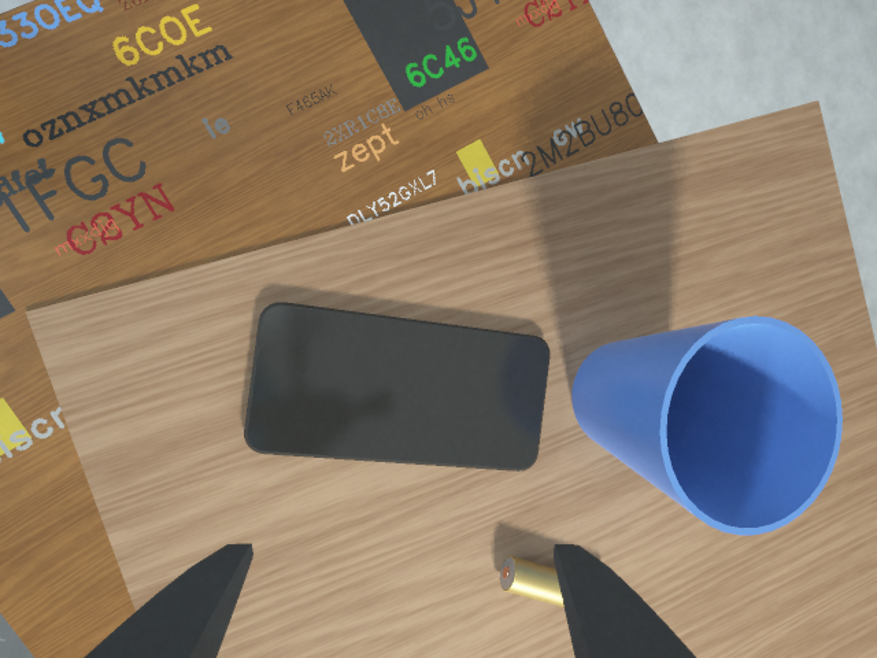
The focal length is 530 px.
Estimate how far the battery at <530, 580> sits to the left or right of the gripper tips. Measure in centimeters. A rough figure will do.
right by 6
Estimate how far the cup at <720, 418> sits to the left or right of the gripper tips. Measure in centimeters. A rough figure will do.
right by 16
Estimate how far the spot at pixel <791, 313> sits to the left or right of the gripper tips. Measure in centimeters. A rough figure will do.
right by 24
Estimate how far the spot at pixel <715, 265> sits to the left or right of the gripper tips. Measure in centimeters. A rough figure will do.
right by 18
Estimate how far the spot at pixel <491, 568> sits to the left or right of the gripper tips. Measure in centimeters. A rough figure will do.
right by 4
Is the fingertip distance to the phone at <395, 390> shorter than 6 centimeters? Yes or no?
No
